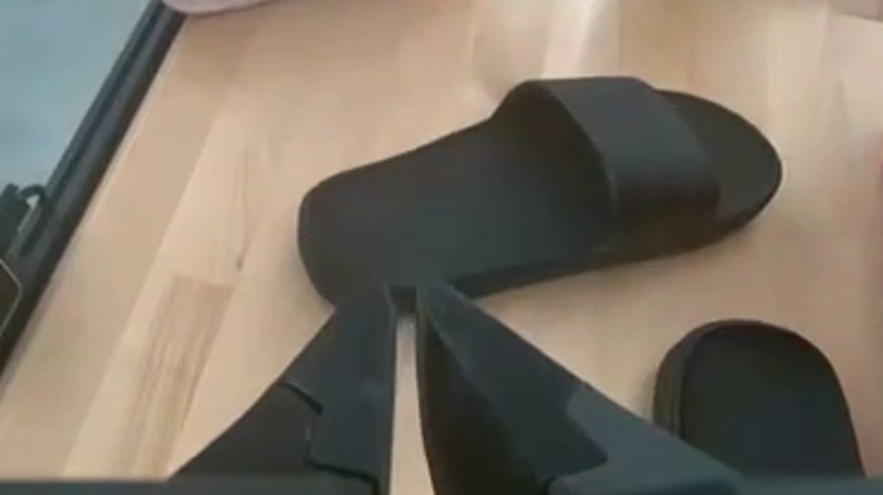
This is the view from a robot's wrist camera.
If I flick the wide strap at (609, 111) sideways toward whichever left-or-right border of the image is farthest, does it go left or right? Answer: Left.
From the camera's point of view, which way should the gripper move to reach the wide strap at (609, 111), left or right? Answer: Right.
